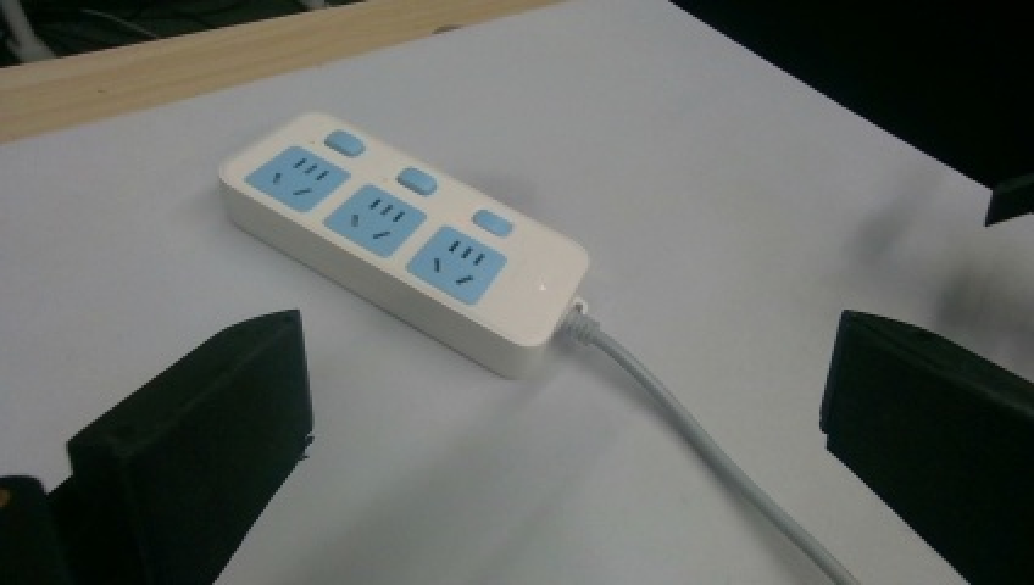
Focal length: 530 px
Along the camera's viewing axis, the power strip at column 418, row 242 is 235 millimetres out.
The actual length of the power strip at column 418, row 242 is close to 165 millimetres.
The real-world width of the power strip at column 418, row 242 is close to 71 millimetres.
